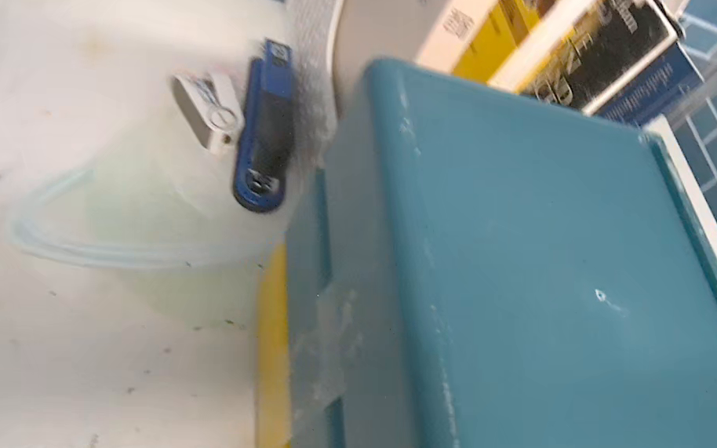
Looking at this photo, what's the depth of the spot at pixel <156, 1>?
The spot at pixel <156, 1> lies at roughly 513 mm from the camera.

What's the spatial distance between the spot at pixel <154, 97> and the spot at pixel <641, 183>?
The actual distance between the spot at pixel <154, 97> and the spot at pixel <641, 183> is close to 380 mm.

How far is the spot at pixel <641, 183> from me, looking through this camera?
From the viewpoint of this photo, the spot at pixel <641, 183> is 260 mm away.

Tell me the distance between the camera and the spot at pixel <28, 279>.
From the lens, the spot at pixel <28, 279> is about 362 mm away.

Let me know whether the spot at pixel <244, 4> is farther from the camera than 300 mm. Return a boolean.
True

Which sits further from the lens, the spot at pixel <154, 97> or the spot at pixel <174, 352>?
Between the spot at pixel <174, 352> and the spot at pixel <154, 97>, the more distant from the lens is the spot at pixel <154, 97>.

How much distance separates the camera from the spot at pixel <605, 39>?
As far as I can tell, the spot at pixel <605, 39> is 427 mm from the camera.

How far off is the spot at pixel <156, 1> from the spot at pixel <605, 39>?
Measured point to point, the spot at pixel <605, 39> and the spot at pixel <156, 1> are 407 mm apart.

